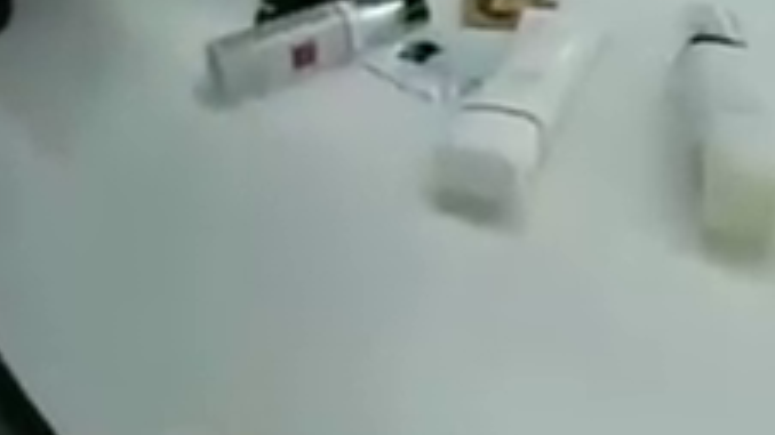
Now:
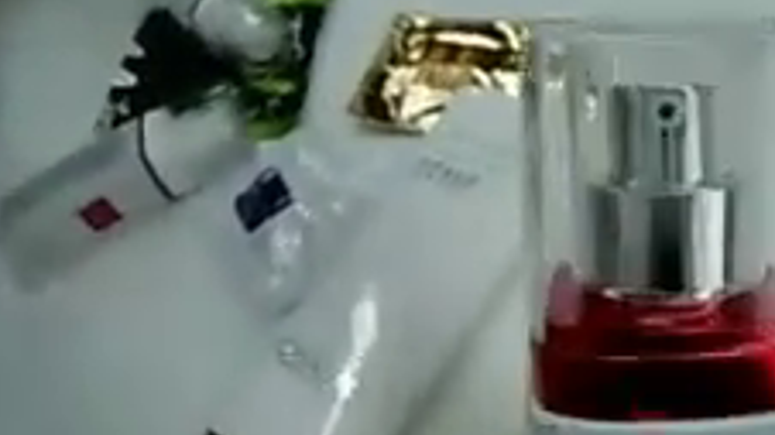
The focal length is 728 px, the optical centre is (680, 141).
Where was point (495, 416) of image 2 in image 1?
[603, 124]
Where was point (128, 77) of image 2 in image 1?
[268, 7]
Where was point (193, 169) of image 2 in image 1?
[366, 36]
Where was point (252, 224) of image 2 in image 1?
[419, 60]
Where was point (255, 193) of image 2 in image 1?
[412, 49]
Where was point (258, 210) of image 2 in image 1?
[421, 54]
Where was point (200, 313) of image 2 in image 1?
[397, 103]
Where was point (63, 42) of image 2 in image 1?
out of view
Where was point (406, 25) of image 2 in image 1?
out of view
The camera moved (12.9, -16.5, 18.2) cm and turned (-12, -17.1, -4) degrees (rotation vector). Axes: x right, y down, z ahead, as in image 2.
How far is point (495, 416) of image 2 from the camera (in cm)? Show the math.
Match in image 1: (603, 124)
Lens distortion: too large to triangulate
Estimated depth ≈ 19.0 cm
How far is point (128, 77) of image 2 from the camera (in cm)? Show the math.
Match in image 1: (268, 7)
Lens distortion: too large to triangulate
Estimated depth ≈ 27.4 cm
